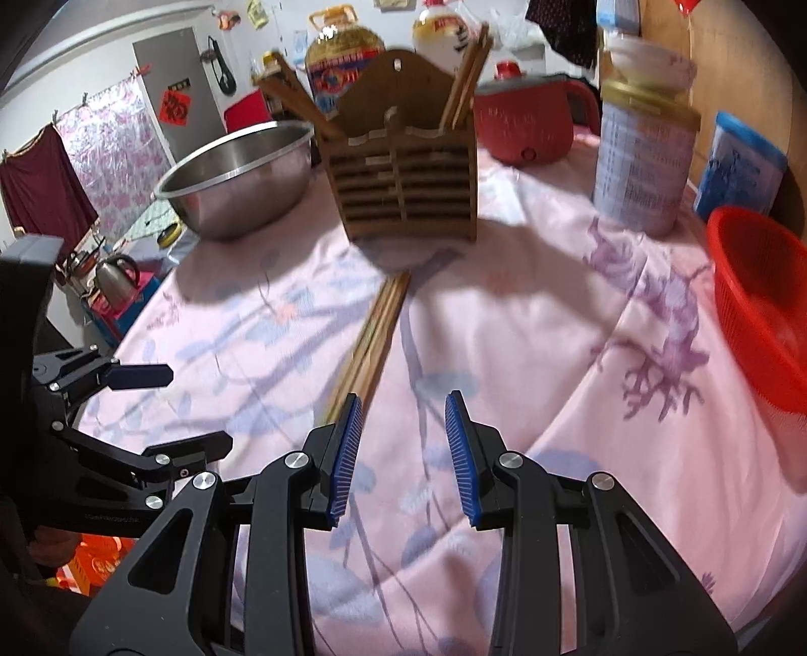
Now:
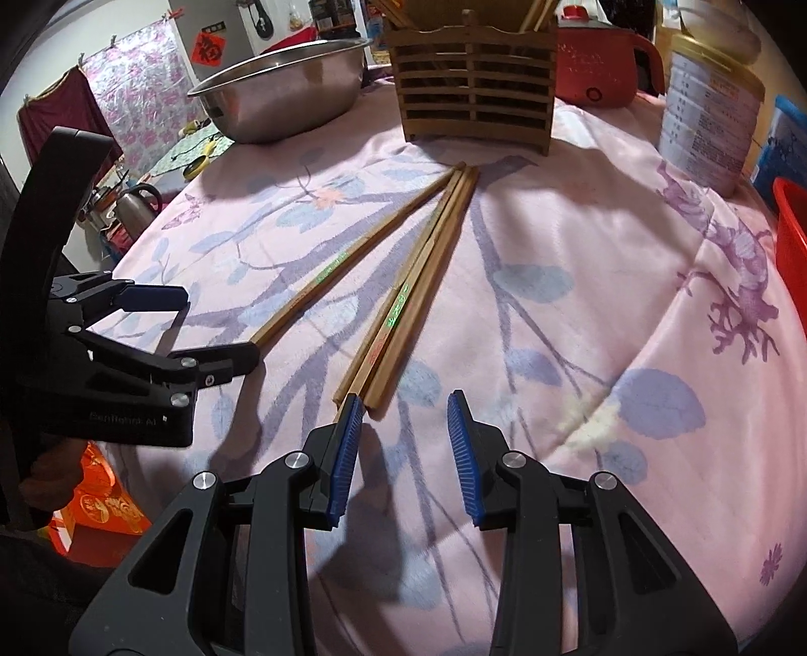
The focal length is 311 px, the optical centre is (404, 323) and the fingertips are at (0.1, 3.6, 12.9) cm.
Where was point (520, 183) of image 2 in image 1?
[446, 283]
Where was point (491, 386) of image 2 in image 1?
[412, 475]
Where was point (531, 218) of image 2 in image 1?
[453, 322]
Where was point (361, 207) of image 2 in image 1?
[312, 322]
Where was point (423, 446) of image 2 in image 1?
[367, 520]
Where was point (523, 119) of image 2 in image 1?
[449, 215]
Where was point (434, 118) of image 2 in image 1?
[370, 221]
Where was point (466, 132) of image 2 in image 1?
[399, 231]
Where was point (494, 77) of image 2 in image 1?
[418, 179]
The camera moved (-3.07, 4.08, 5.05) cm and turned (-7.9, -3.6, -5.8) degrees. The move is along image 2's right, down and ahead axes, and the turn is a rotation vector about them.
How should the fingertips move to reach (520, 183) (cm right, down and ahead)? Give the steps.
Same point in image 1: (446, 283)
Lens distortion: too large to triangulate
Depth by eye ≈ 21.0 cm
Right of the camera ≈ 8.9 cm
Down from the camera ≈ -10.7 cm
Offset = (right, down, depth) - fingertips = (8.9, -10.7, 21.0) - (0.1, 3.6, 12.9) = (8.8, -14.3, 8.1) cm
Between the fingers? no
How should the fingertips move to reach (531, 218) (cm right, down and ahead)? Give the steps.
Same point in image 1: (453, 322)
Lens distortion: too large to triangulate
Depth by eye ≈ 18.6 cm
Right of the camera ≈ 8.5 cm
Down from the camera ≈ -7.0 cm
Offset = (right, down, depth) - fingertips = (8.5, -7.0, 18.6) - (0.1, 3.6, 12.9) = (8.4, -10.6, 5.7) cm
Between the fingers? no
